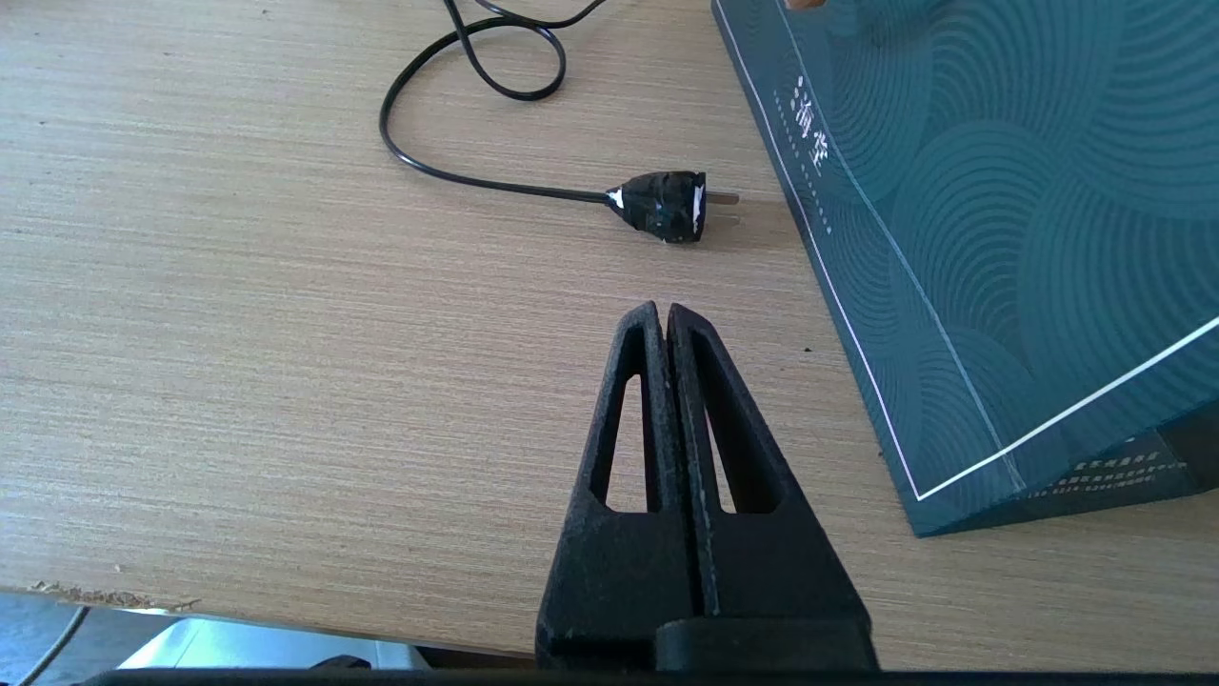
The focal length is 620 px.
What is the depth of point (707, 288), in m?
0.263
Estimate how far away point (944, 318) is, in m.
0.185
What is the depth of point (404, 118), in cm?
30.7
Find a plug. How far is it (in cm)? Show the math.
Position in the image: (662, 198)
Edge pixels: (672, 171), (672, 242)
Size in pixels = 242 - 171 = 71 px
Physical size ≈ 2.9 cm
Distance from the camera = focal length · physical size / size in pixels = 620 · 2.9 / 71 = 25.3 cm
